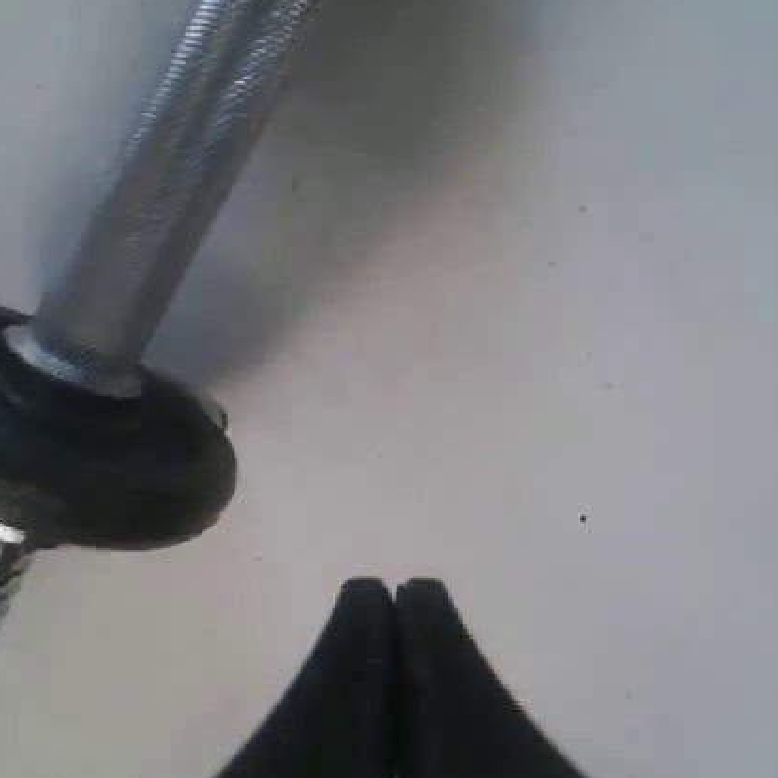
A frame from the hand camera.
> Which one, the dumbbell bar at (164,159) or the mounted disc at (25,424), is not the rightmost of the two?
the mounted disc
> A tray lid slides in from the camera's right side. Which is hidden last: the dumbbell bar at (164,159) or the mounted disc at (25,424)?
the mounted disc
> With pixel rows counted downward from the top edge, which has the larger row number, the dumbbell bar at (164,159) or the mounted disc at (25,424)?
the mounted disc
